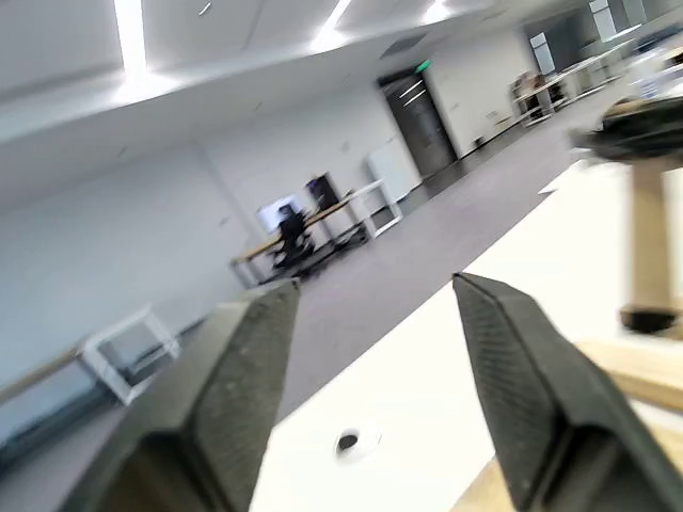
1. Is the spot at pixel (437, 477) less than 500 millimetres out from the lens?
Yes.
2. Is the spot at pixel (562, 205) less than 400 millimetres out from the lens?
No.
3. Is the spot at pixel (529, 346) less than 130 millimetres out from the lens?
Yes.
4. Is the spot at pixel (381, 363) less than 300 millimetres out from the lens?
No.
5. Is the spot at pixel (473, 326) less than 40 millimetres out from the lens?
No.
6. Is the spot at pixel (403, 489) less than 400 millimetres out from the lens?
Yes.
